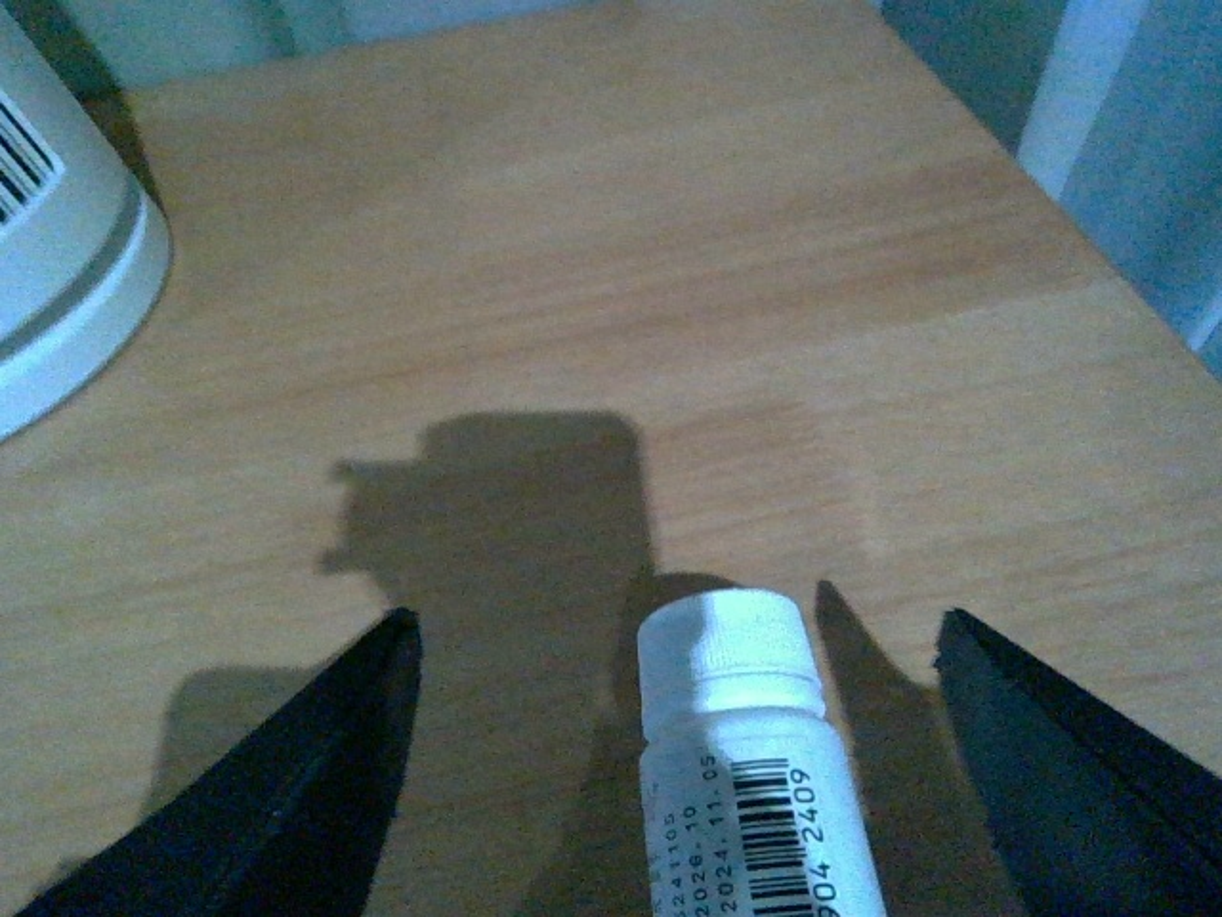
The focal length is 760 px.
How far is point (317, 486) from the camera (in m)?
0.164
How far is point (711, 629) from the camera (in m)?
0.109
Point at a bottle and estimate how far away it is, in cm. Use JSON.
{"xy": [753, 816], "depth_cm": 9.3}
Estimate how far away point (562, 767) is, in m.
0.124
